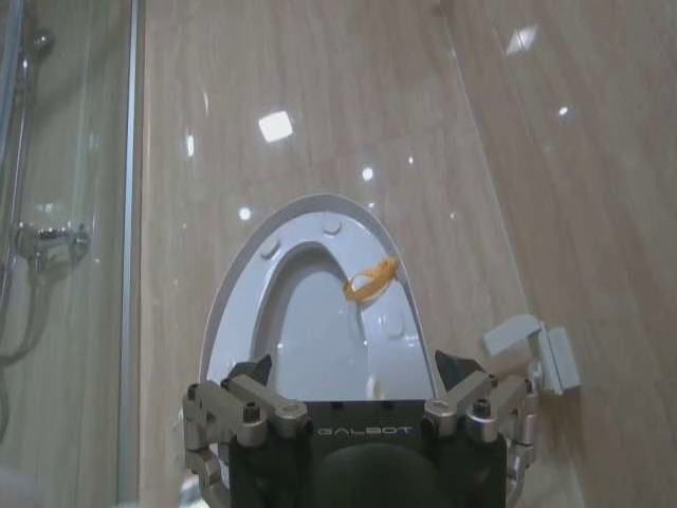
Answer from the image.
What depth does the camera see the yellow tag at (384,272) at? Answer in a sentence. Seen from the camera, the yellow tag at (384,272) lies at a depth of 56.2 centimeters.
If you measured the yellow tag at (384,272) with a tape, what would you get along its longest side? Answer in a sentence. Along its longest axis, the yellow tag at (384,272) measures 9.2 centimeters.
